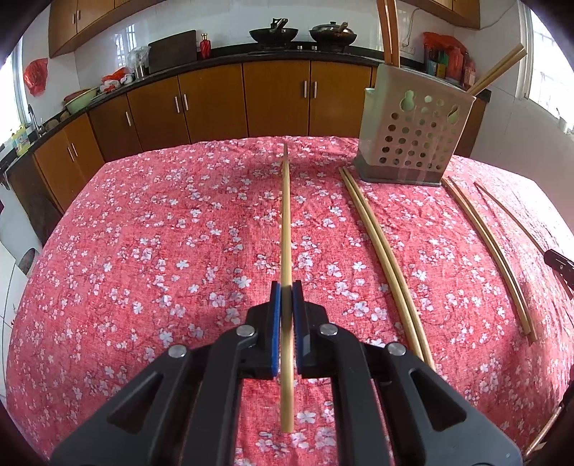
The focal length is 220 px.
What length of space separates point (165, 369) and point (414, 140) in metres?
0.277

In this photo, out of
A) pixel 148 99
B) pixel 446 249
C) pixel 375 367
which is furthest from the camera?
pixel 148 99

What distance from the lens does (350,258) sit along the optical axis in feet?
0.560

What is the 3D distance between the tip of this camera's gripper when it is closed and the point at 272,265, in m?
0.040

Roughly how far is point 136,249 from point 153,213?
5.1 centimetres

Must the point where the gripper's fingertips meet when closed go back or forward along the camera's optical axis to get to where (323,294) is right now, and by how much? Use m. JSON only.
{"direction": "forward", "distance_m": 0.020}

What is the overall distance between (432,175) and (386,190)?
0.079 meters

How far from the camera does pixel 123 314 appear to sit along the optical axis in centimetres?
13.1

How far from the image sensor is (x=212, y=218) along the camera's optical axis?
20.2 cm

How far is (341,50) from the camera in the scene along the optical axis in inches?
40.28

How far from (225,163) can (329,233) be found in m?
0.169

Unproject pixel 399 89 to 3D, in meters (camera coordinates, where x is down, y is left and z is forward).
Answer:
(-0.138, -0.107, 0.156)

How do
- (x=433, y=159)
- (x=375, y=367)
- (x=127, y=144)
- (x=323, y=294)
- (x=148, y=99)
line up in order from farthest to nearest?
(x=127, y=144), (x=148, y=99), (x=433, y=159), (x=323, y=294), (x=375, y=367)

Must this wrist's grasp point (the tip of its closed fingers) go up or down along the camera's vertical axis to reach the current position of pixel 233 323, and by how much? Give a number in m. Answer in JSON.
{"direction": "down", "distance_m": 0.025}

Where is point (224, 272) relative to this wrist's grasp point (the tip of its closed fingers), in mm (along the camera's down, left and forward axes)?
(-5, 47, 31)

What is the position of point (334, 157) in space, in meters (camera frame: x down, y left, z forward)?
(-0.102, -0.065, 0.279)

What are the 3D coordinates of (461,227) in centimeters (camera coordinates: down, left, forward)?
(-0.8, -20.3, 19.5)

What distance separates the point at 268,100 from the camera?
1077mm

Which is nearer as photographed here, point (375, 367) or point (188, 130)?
point (375, 367)

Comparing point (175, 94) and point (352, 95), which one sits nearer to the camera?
point (175, 94)

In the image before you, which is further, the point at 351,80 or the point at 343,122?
the point at 343,122

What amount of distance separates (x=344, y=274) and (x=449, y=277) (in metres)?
0.100

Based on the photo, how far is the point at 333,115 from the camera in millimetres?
1176

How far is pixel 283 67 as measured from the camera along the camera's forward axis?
936 millimetres

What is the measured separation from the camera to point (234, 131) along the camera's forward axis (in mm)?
1202

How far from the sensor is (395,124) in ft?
0.619

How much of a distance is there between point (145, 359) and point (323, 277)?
145 millimetres
